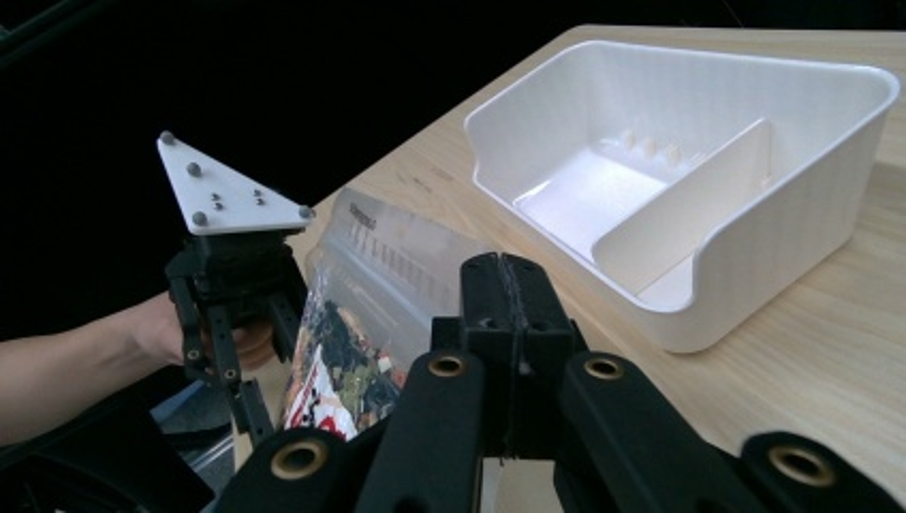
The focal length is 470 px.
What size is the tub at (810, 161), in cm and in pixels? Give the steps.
True span ≈ 24.5 cm
Edges: (476, 180), (854, 217)
Apparent span = √((854 - 476)² + (217 - 180)²) = 380 px
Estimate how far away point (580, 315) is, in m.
0.298
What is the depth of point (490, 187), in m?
0.397
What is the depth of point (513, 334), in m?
0.078
